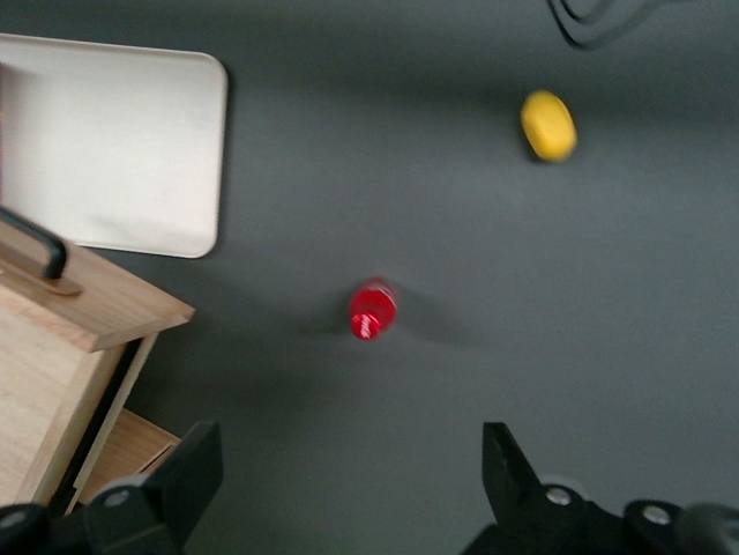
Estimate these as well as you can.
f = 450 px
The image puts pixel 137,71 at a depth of 58.9 cm.
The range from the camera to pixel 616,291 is 59.5 cm.
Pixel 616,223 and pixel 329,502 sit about 56.2 cm from each other.
